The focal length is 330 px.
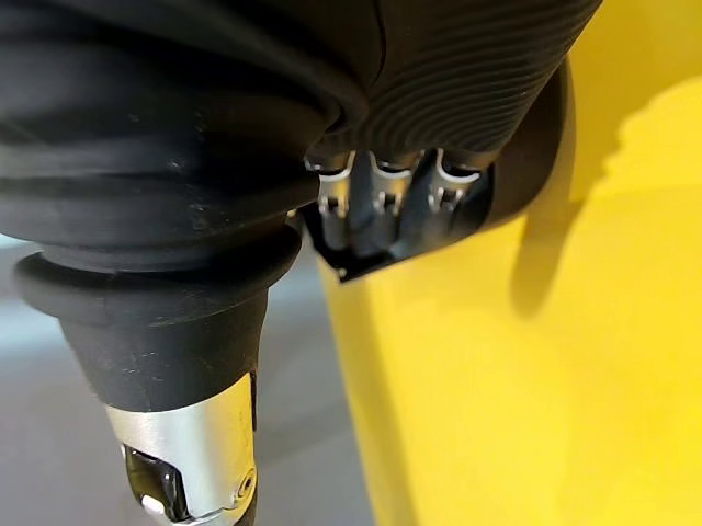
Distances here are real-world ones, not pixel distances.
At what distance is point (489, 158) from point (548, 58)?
43 mm

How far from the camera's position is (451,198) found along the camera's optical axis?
0.455 feet

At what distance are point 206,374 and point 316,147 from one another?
2.38 inches

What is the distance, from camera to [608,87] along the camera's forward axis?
5.47 inches

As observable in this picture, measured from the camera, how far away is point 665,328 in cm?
13.8

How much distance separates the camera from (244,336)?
75 mm

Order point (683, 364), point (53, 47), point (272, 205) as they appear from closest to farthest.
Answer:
1. point (53, 47)
2. point (272, 205)
3. point (683, 364)

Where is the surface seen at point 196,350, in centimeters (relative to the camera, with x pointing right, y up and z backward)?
(-3.0, -1.5, -6.7)

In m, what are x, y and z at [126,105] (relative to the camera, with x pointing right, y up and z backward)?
(-0.027, 0.022, -0.041)

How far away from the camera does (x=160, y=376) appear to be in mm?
67

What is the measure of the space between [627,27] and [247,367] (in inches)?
7.42

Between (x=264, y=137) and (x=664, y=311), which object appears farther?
(x=664, y=311)

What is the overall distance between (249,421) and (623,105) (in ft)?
0.608

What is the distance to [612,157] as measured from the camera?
0.143 metres

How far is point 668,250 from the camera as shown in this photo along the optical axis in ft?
0.431

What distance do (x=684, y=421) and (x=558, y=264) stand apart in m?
0.084

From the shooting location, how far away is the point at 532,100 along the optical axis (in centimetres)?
7.7

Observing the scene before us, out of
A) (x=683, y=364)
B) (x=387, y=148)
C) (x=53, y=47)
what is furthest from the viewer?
(x=683, y=364)

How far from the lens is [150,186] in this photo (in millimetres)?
47

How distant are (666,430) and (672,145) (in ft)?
0.397

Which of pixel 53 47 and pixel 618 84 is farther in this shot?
pixel 618 84

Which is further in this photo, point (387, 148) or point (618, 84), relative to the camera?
point (618, 84)

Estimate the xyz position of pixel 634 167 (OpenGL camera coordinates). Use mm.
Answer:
(121, 46, -137)
